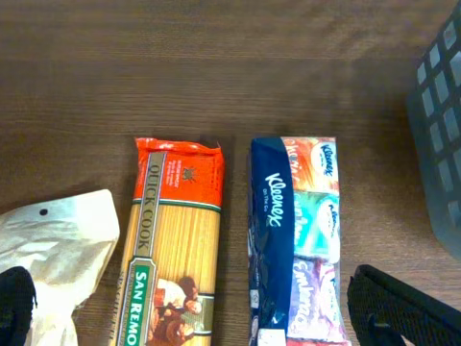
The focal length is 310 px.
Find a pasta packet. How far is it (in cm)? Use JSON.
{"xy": [168, 268], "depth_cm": 26.4}
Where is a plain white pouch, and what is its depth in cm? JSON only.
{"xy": [53, 236], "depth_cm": 29.0}
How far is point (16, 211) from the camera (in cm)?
31.0
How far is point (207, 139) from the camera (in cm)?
34.3
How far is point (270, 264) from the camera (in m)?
0.233
